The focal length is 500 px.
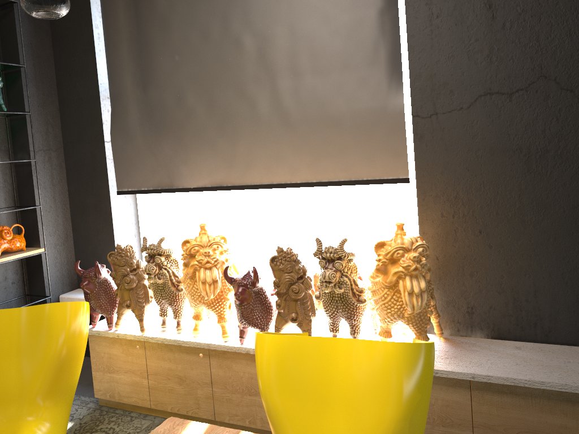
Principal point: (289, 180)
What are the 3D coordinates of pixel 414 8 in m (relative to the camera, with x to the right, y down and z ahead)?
(0.63, -0.87, 2.51)

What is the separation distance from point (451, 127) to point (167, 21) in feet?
6.66

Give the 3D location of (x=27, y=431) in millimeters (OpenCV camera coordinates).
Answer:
(-1166, 1118, 2230)

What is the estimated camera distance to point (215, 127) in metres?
3.31

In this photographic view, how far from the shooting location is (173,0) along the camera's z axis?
11.0 ft

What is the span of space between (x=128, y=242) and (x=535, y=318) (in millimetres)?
2885

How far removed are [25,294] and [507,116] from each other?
11.6 feet

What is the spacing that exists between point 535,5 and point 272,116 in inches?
60.8

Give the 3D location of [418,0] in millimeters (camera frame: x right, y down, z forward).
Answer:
(644, -901, 2504)

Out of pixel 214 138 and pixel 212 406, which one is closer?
pixel 212 406

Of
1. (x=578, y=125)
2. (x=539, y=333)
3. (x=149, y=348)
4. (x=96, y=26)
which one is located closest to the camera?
(x=578, y=125)

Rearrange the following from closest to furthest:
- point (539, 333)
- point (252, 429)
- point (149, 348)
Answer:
point (539, 333)
point (252, 429)
point (149, 348)

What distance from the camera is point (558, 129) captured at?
2296mm

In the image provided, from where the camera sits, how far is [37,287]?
3.77 m

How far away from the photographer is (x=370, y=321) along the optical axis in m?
2.66

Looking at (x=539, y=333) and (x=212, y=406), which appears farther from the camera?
(x=212, y=406)

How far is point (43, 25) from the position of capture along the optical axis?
382 centimetres

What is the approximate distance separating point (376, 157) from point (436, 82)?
0.58m

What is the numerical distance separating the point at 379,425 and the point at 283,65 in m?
2.13

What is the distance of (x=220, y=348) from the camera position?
2.68 metres

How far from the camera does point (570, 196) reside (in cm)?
230

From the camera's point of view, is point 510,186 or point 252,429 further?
point 252,429

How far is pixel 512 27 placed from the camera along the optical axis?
234 centimetres
